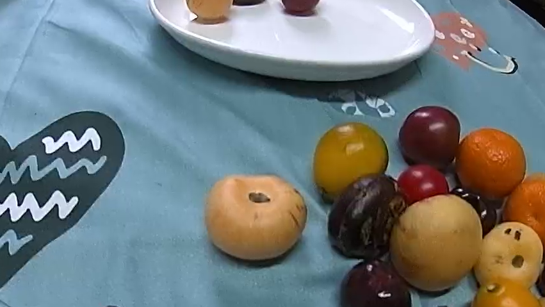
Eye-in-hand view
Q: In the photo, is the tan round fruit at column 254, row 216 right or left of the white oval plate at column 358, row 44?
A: left
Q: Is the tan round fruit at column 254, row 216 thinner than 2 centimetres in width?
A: no
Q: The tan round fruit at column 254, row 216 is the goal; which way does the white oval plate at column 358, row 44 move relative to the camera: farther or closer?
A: closer
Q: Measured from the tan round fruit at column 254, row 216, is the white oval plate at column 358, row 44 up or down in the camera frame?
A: up
